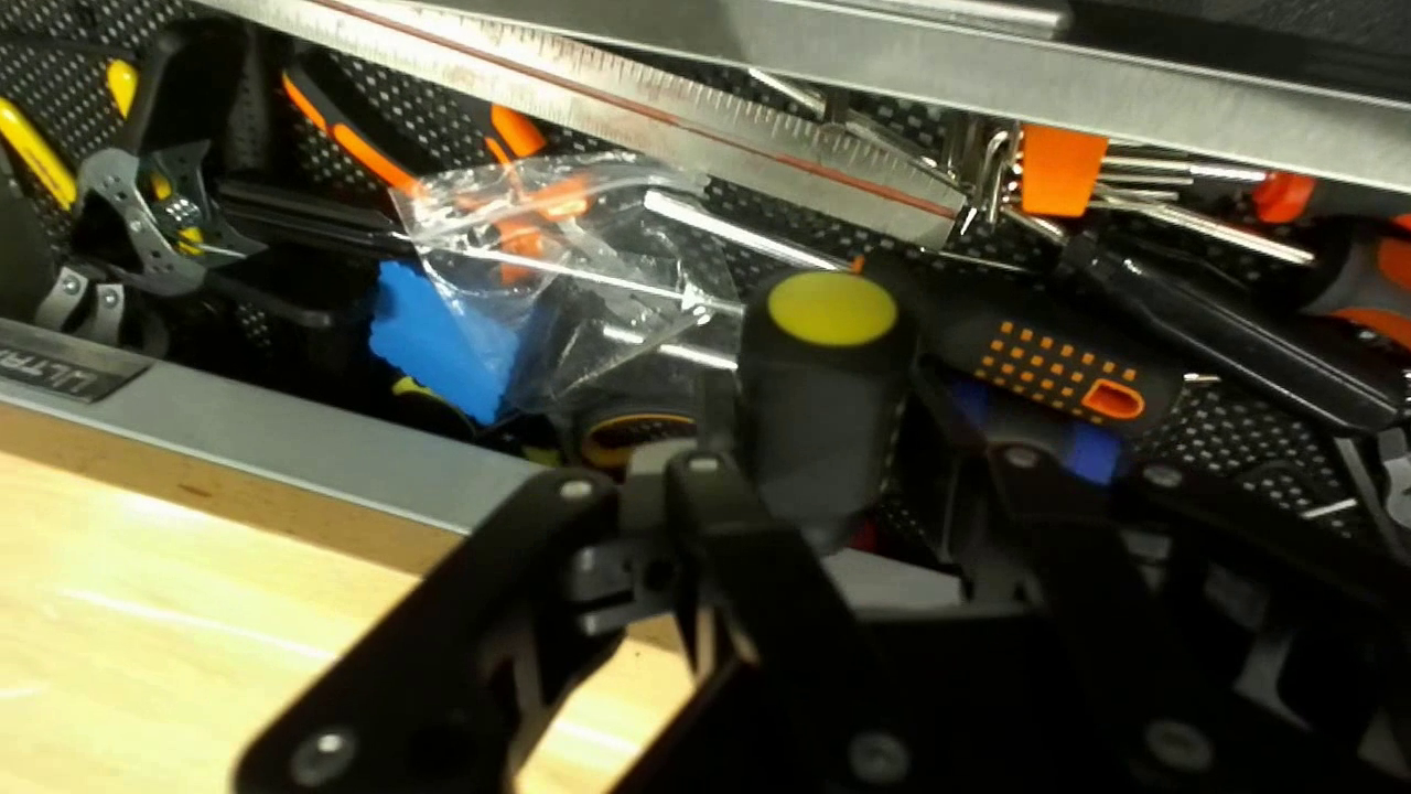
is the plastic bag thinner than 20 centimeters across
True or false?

True.

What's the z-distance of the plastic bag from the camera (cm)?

About 31.1 centimeters.

